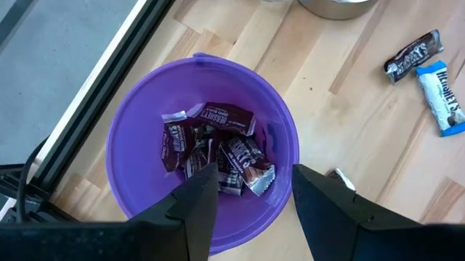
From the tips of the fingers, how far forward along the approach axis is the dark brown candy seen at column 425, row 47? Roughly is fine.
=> Approximately 21 centimetres
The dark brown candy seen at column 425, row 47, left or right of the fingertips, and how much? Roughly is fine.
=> Right 22 centimetres
